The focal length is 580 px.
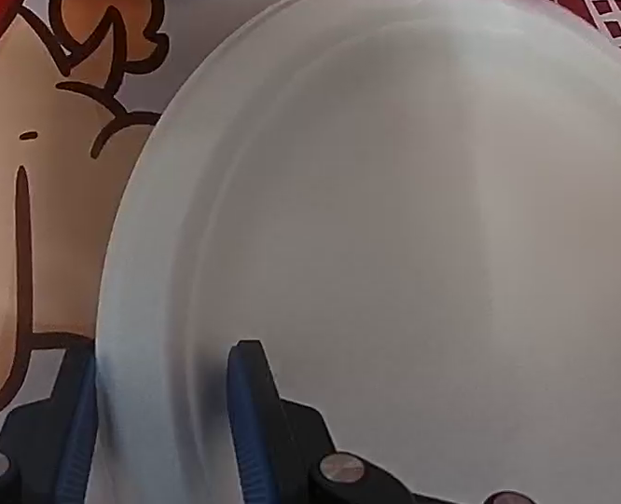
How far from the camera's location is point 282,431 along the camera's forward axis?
93 millimetres

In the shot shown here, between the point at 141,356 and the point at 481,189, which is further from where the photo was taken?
the point at 481,189

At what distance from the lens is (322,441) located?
9.3 centimetres

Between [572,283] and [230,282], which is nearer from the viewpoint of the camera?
[230,282]

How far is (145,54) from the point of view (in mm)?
148

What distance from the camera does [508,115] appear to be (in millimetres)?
176

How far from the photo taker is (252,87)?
0.454 ft

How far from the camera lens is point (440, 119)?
0.548 feet

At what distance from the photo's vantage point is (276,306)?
5.60 inches

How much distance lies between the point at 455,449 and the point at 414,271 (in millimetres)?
52

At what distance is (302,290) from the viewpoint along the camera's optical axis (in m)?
0.146

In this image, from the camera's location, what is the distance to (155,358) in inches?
4.57

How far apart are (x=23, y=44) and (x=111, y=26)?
0.026m

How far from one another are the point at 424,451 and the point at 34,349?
4.23 inches

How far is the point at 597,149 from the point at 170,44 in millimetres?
150

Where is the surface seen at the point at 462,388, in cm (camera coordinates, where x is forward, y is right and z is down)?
(15.8, 4.5, 3.9)

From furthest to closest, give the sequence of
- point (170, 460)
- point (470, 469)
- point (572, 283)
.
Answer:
1. point (572, 283)
2. point (470, 469)
3. point (170, 460)

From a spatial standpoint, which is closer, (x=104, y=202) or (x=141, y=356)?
(x=141, y=356)

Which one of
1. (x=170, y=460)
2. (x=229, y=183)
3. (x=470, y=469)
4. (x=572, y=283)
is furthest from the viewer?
(x=572, y=283)

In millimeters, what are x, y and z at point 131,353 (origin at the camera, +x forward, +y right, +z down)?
(115, -37, 22)

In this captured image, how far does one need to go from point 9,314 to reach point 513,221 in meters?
0.147

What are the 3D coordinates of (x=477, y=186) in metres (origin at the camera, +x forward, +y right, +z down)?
(0.169, 0.052, -0.019)

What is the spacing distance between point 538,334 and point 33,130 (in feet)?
0.526
